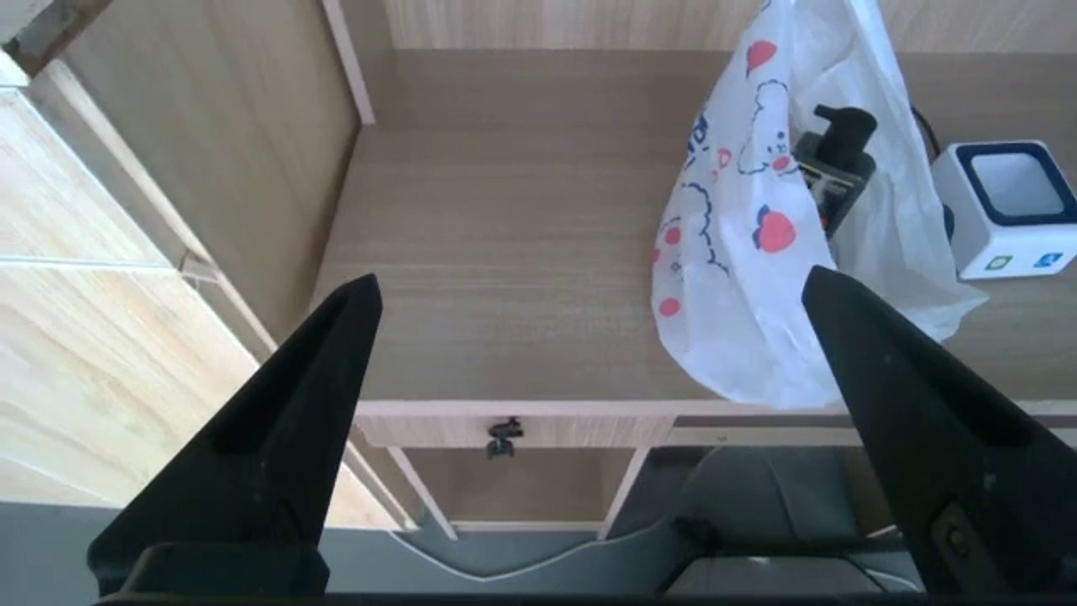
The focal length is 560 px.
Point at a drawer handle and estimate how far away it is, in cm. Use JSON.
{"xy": [502, 431], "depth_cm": 47.8}
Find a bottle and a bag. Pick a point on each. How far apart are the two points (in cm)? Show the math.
Bottle: pixel (835, 162), depth ≈ 44.1 cm
Bag: pixel (742, 241), depth ≈ 37.4 cm
Difference in the image plane ≈ 12.3 cm
Depth difference = 44.1 - 37.4 = 6.7 cm
Straight-line distance = sqrt(difference in the image plane^2 + depth difference^2) = sqrt(12.3^2 + 6.7^2) = 14.0 cm
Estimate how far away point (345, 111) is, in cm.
59.0
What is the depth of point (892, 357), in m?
0.096
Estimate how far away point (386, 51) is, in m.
0.649
